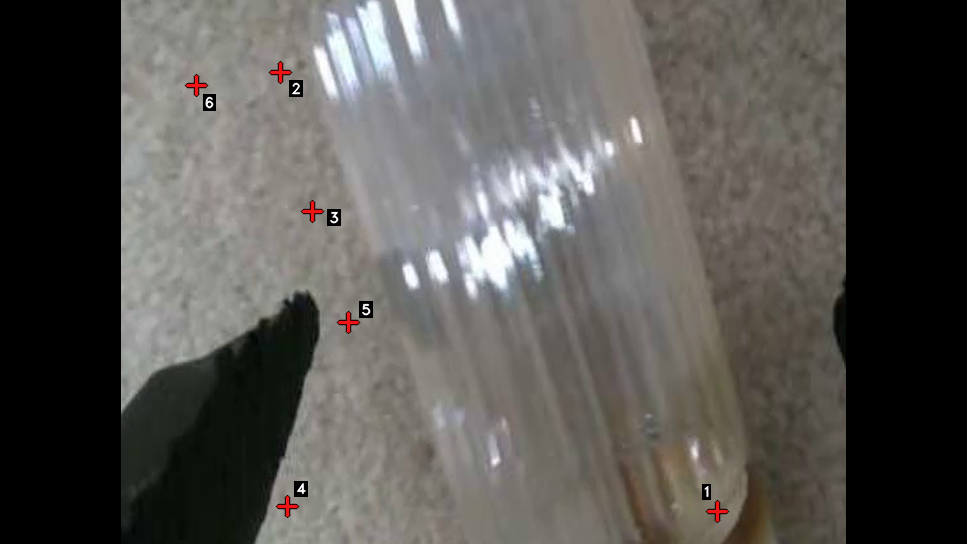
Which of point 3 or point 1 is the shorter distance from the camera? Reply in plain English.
For point 3 versus point 1, closer to the camera is point 1.

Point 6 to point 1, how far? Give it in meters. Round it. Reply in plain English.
The Euclidean distance from point 6 to point 1 measures 0.14 m.

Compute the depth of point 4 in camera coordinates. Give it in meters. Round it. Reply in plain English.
Point 4 is at a depth of 0.17 m.

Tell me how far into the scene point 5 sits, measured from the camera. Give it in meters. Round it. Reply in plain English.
Judging by eye, point 5 is 0.16 m from the camera.

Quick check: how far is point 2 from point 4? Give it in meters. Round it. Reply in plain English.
distance from point 2 to point 4 is roughly 0.08 m

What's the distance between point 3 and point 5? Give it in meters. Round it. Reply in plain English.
The Euclidean distance from point 3 to point 5 measures 0.02 m.

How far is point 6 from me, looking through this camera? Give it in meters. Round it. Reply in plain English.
The range from the camera to point 6 is 0.16 m.

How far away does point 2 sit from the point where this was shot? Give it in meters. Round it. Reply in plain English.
The distance between the lens and point 2 is 0.15 m.

